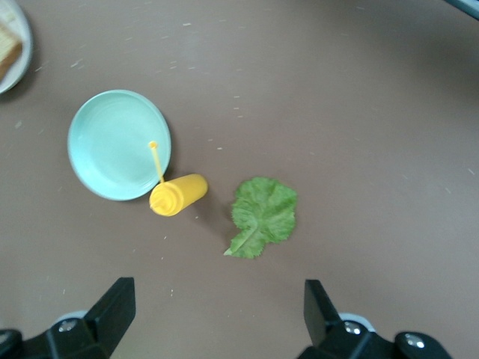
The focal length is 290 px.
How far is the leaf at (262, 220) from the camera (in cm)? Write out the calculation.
True size ≈ 14.5 cm
Opposite edges: (256, 255), (270, 178)
Apparent size = √((270 − 256)² + (255 − 178)²) = 78 px
Depth = focal length × true size / apparent size = 290 × 14.5 / 78 = 53.9 cm
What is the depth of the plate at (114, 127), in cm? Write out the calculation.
True size ≈ 19.9 cm
Opposite edges: (119, 90), (119, 200)
Apparent size = 200 − 90 = 110 px
Depth = focal length × true size / apparent size = 290 × 19.9 / 110 = 52.5 cm
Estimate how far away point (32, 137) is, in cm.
57.6
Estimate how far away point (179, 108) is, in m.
0.53
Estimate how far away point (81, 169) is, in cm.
54.4
